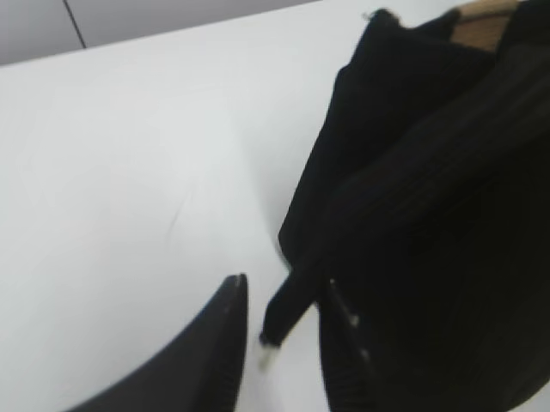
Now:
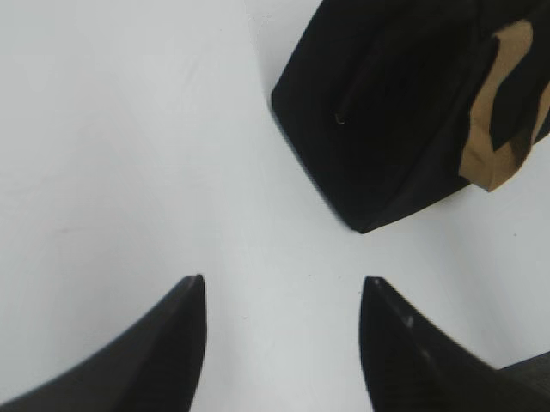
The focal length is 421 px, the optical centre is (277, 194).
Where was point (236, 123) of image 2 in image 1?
[179, 283]
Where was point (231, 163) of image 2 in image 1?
hidden
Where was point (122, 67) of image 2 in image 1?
[17, 241]
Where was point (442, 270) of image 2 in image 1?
out of view
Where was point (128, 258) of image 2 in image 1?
out of view
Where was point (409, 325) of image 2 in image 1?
on the gripper
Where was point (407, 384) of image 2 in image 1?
on the gripper
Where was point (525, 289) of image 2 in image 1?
out of view
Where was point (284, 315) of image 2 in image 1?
out of view
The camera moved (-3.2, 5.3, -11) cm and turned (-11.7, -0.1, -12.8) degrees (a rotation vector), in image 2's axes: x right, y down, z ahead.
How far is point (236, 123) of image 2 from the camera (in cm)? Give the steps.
Same point in image 1: (179, 283)
Lens distortion: small
Without the rotation = (179, 283) rotated by (11.7, 0.1, 12.8) degrees = (174, 173)
Shift in x = 174 − 236 = -62 px
Pixels from centre = 174 − 277 = -103 px
Depth = (focal length × move right − pixels from centre × move ahead) / shift = (421 × (-3.2) − (-103) × (-11)) / (-62) = (-1347.2 − 1133) / (-62) = -2480.2 / (-62) = 40.0 cm
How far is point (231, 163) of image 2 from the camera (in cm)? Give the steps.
Same point in image 1: hidden, so can't triangulate
Depth ≈ 38.3 cm
